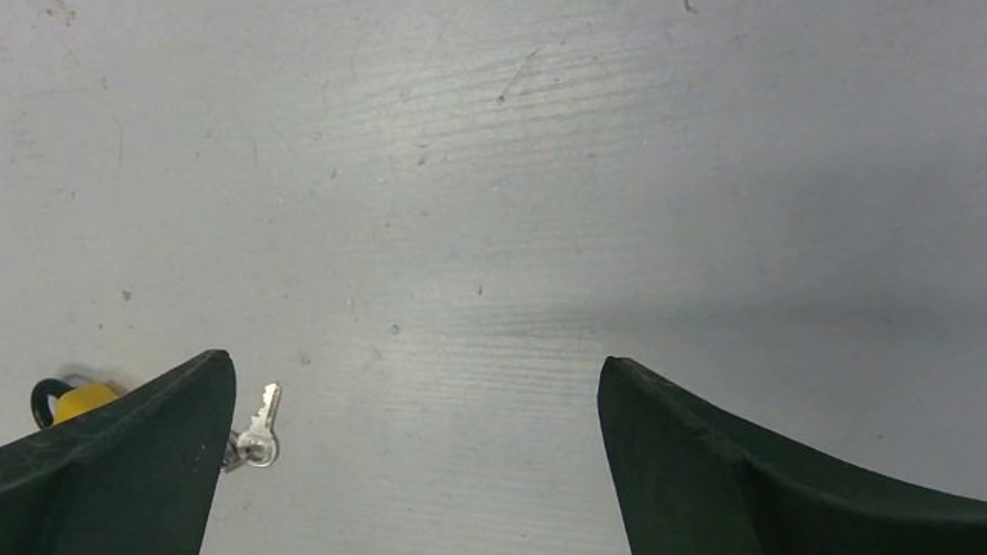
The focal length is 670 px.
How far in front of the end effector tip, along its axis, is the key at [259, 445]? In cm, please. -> 5.2 cm
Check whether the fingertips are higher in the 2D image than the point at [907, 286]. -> No
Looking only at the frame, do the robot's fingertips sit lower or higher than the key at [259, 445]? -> Higher
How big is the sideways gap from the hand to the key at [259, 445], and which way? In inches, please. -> Left by 2.8 in
